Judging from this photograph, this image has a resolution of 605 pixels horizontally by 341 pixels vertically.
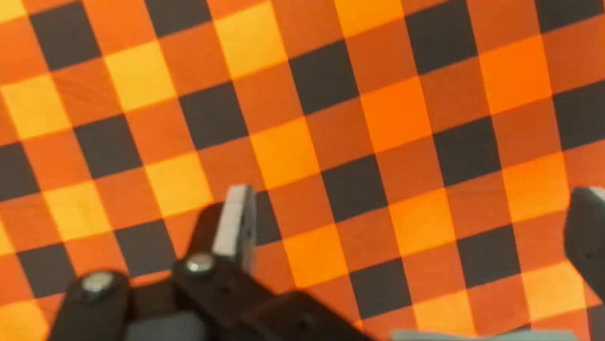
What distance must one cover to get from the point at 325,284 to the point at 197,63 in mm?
184

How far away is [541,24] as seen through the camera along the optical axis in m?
0.358

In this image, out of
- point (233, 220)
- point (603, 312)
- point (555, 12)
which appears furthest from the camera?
point (603, 312)

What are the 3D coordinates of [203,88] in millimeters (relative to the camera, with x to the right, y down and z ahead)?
(-68, -56, 387)

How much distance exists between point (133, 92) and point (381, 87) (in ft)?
0.561

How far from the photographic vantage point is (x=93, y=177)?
413 millimetres

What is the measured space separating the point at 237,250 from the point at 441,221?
30.0 centimetres

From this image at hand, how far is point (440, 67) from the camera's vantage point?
37.1 centimetres

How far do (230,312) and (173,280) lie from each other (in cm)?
1.6

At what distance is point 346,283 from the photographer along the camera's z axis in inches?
16.70

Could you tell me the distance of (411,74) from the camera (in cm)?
37.4

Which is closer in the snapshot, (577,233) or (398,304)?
(577,233)

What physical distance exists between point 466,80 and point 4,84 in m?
0.318

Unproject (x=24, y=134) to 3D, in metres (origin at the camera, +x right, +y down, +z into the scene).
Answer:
(-0.199, -0.026, 0.407)

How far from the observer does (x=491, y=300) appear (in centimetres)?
42.0

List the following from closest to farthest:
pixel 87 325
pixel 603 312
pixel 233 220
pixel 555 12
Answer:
pixel 87 325
pixel 233 220
pixel 555 12
pixel 603 312

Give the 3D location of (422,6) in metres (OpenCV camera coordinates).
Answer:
(0.077, -0.105, 0.360)

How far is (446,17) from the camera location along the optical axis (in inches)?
14.22

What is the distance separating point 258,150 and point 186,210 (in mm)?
72

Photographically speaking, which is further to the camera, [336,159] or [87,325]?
[336,159]

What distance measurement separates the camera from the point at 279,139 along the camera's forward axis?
394mm

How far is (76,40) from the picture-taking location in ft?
1.258

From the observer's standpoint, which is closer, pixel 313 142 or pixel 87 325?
pixel 87 325
